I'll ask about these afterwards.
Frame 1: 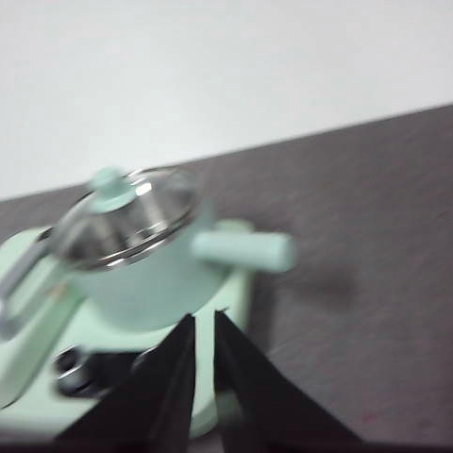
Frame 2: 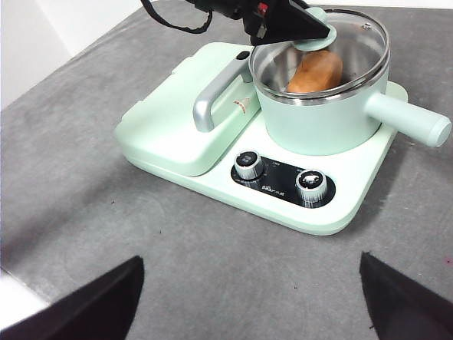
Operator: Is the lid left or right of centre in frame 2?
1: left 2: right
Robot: 2
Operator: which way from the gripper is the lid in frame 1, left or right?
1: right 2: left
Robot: 2
